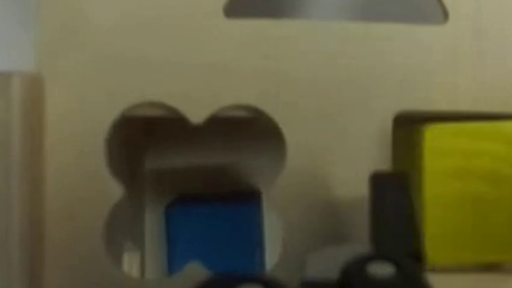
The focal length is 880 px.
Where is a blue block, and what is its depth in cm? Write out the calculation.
Pixel: (211, 221)
Edge pixels: (166, 238), (263, 233)
Apparent size = sqrt((263 - 166)^2 + (238 - 233)^2) = 97 px
Physical size: about 3.0 cm
Depth = focal length * physical size / apparent size = 880 * 3.0 / 97 = 27.2 cm
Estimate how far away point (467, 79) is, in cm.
19.5
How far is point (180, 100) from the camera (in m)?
0.19
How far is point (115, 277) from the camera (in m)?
0.19
